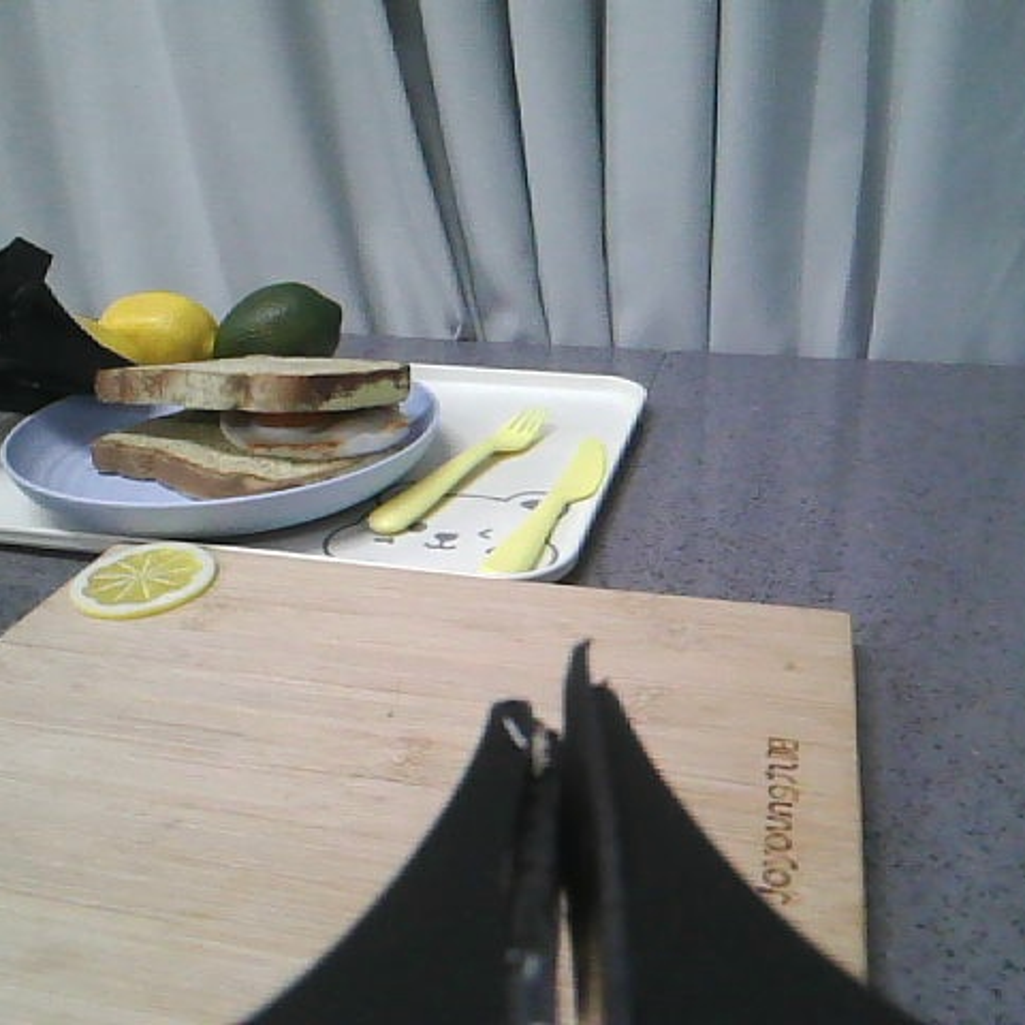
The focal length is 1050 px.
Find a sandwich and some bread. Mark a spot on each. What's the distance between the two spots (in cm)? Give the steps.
Sandwich: pixel (261, 426), depth ~ 53.1 cm
Bread: pixel (242, 383), depth ~ 51.1 cm
Offset in the image plane ~ 2.0 cm
Depth offset = 53.1 - 51.1 = 2.0 cm
Distance = sqrt(offset in the image plane**2 + depth offset**2) = sqrt(2.0**2 + 2.0**2) = 2.8 cm
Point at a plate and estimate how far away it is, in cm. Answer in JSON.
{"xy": [43, 453], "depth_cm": 55.5}
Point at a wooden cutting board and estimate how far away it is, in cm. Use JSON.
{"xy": [133, 823], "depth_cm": 32.3}
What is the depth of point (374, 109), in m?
0.738
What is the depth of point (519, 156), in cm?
74.2
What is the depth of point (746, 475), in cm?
57.6
